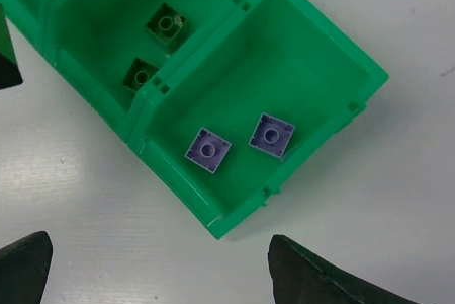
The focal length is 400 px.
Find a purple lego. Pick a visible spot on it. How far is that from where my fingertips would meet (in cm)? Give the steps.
Where the fingertips would meet: pixel (157, 244), depth ~ 14.9 cm
Purple lego: pixel (207, 151), depth ~ 36.4 cm
Ahead = object depth - fingertip depth = 36.4 - 14.9 = 21.5 cm
Right of the fingertips ~ 3.8 cm
Down from the fingertips ~ -5.8 cm
Straight-line distance = sqrt(ahead**2 + right**2 + down**2) = sqrt(21.5**2 + 3.8**2 + (-5.8)**2) = 22.6 cm
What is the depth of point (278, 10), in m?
0.317
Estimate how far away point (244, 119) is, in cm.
37.1
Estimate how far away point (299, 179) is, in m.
0.368
